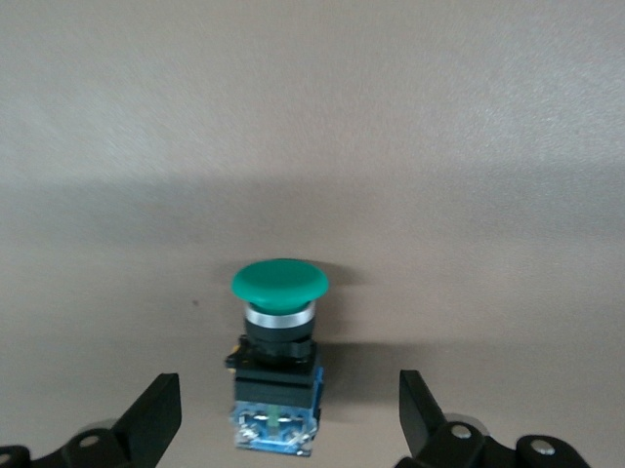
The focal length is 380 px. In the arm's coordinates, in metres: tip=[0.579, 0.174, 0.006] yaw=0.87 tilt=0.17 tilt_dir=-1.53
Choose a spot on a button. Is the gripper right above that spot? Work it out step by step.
Button: at (278, 363)
Where the gripper would land: (291, 381)
Gap right in the image ≈ -0.003 m
Gap up in the image ≈ 0.013 m
Image right, in the arm's axes = (cos(yaw), sin(yaw)) = (cos(0.87), sin(0.87)) = (0.645, 0.764)
Image up, in the arm's axes = (-sin(yaw), cos(yaw)) = (-0.764, 0.645)
Move = gap right * image right + gap up * image up = -0.003 * (0.645, 0.764) + 0.013 * (-0.764, 0.645) = (-0.012, 0.006) m
Target = tip + move = (0.579, 0.174) + (-0.012, 0.006) = (0.567, 0.180) m
Distance to move = sqrt((-0.012)^2 + 0.006^2) = 0.013 m
Lined up (within 0.02 m)? 0.013 < 0.02, so yes
